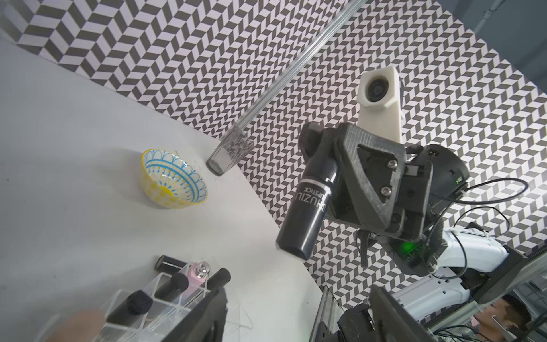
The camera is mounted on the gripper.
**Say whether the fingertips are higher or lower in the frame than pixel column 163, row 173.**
lower

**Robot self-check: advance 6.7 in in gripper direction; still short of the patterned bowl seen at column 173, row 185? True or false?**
true

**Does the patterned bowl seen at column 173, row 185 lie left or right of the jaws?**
left

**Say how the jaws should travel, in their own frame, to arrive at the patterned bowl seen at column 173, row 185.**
left: 9.3 in; down: 3.6 in; forward: 11.1 in

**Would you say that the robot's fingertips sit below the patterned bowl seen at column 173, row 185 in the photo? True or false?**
true

